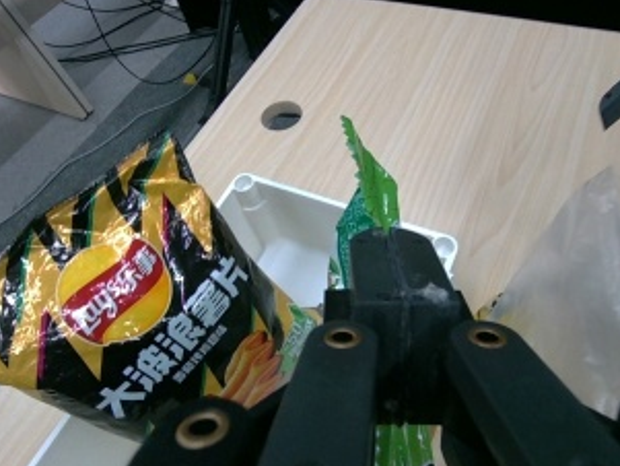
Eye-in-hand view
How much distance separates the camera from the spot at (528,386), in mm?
60 mm
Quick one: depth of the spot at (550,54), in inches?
19.8 in
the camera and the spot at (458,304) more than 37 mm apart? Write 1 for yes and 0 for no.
1
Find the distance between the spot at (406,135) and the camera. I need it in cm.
47.7 cm
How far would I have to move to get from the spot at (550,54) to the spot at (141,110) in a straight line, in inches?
55.3 in
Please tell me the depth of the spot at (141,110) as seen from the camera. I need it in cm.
159.3 cm
